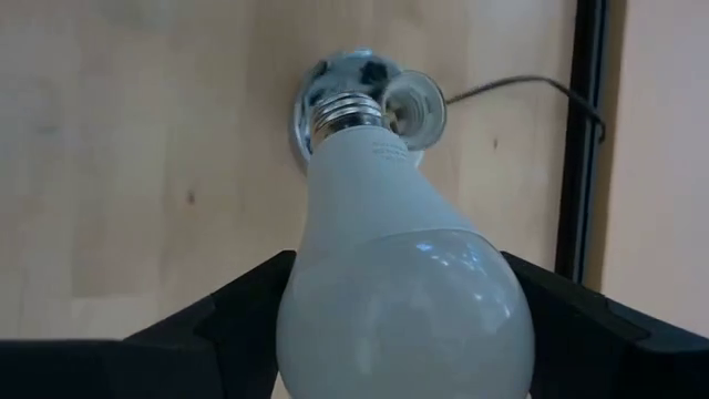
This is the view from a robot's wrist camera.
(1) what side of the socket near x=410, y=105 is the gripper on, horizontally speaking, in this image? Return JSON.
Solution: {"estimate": "left"}
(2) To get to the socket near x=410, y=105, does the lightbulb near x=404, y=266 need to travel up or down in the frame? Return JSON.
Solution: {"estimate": "up"}
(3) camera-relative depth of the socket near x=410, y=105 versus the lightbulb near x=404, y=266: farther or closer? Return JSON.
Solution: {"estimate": "farther"}
